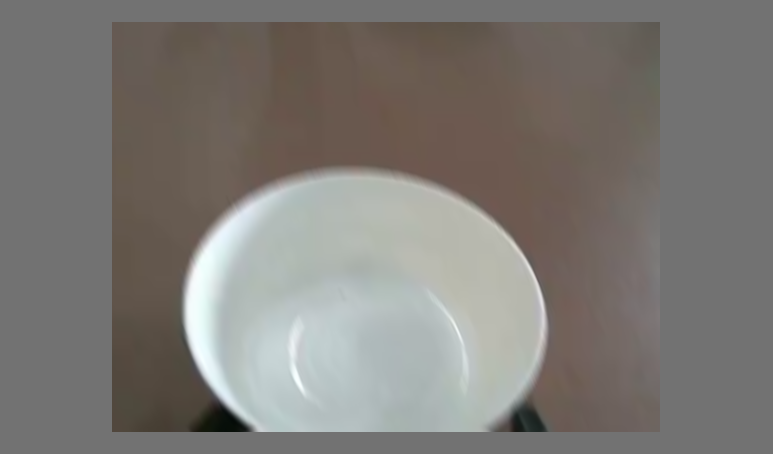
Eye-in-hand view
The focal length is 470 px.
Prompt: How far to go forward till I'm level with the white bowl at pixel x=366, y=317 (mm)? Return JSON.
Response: {"answer_mm": 45}

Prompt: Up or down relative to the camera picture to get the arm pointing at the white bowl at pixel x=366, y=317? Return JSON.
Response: {"answer": "up"}

